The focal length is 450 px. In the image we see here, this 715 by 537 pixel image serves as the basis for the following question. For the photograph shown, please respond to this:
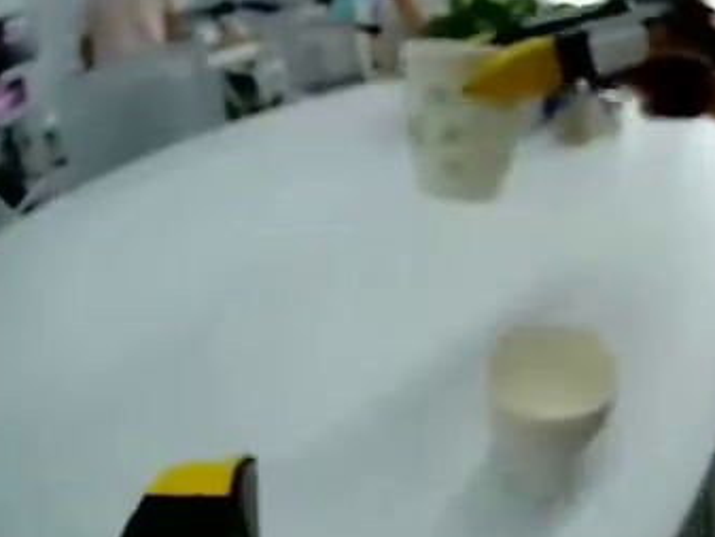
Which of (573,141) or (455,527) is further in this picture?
(573,141)

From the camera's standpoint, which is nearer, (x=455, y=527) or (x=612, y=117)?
(x=455, y=527)

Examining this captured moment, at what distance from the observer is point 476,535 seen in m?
0.24

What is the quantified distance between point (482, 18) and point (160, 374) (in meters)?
0.74

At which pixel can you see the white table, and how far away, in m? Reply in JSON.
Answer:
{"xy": [240, 321], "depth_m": 0.456}

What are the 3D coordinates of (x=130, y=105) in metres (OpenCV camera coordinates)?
(-0.602, -0.396, 0.993)

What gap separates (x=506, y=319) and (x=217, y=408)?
0.899ft

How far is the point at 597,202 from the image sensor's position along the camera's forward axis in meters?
0.56

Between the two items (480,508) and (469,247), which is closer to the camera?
(480,508)

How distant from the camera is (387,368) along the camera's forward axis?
1.235ft

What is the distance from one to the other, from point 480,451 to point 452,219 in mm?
340

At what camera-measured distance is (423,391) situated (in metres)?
0.35

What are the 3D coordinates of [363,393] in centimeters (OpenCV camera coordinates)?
(0.3, 10.0, 35.7)

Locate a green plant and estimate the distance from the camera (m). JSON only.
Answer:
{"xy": [482, 9], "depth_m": 0.709}

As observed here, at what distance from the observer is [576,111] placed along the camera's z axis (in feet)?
2.44

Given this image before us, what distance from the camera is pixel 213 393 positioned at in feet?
1.24

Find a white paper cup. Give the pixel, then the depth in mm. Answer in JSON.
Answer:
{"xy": [552, 393], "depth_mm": 202}

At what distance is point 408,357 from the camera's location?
1.255 ft

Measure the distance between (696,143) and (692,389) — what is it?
0.75 metres

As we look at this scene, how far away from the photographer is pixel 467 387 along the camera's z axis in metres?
0.34
